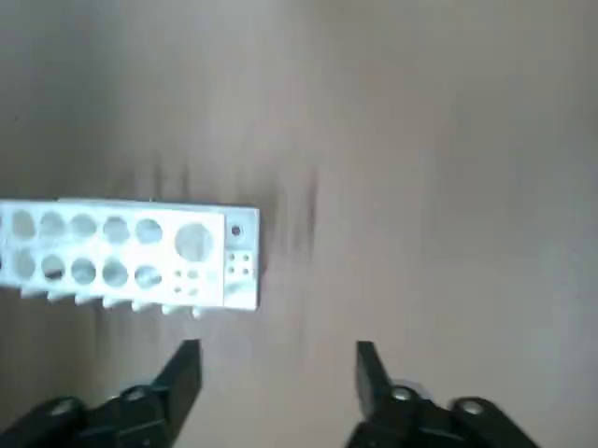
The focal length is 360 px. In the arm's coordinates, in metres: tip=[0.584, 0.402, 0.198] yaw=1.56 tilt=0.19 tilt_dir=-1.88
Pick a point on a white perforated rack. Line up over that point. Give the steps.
White perforated rack: pixel (144, 254)
Going straight down, the gripper lands at: (329, 269)
Gap right in the image ≈ -0.129 m
Gap up in the image ≈ 0.027 m
Image right, in the arm's axes = (cos(yaw), sin(yaw)) = (cos(1.56), sin(1.56)) = (0.011, 1.000)
Image up, in the arm's axes = (-sin(yaw), cos(yaw)) = (-1.000, 0.011)
Move = gap right × image right + gap up × image up = -0.129 × (0.011, 1.000) + 0.027 × (-1.000, 0.011) = (-0.028, -0.129) m
Goal = tip + move = (0.584, 0.402) + (-0.028, -0.129) = (0.556, 0.273) m
Length of the move = √((-0.028)² + (-0.129)²) = 0.132 m
Lined up already (within 0.02 m)? 0.132 ≥ 0.02, so no
